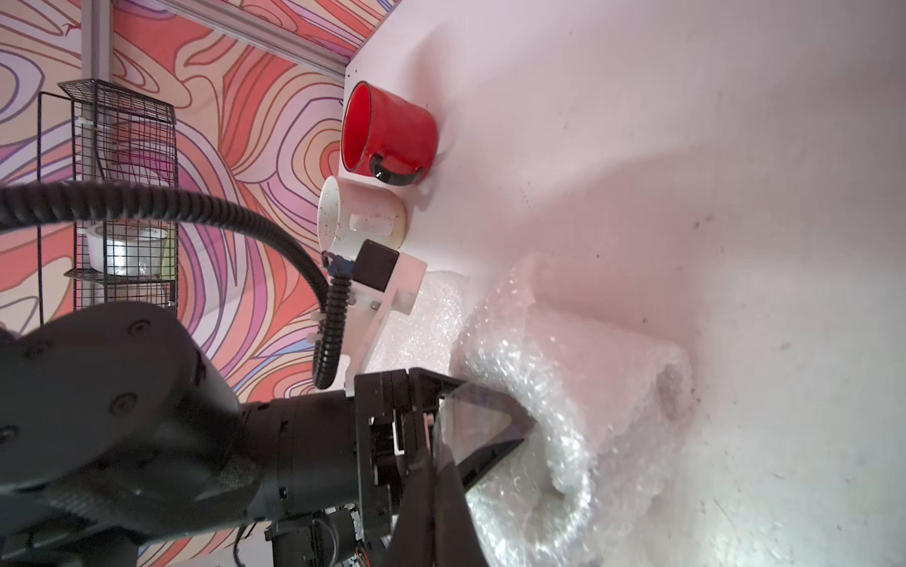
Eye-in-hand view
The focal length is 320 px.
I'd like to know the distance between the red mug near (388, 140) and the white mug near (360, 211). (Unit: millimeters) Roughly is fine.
81 mm
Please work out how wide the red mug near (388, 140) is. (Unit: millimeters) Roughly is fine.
118 mm
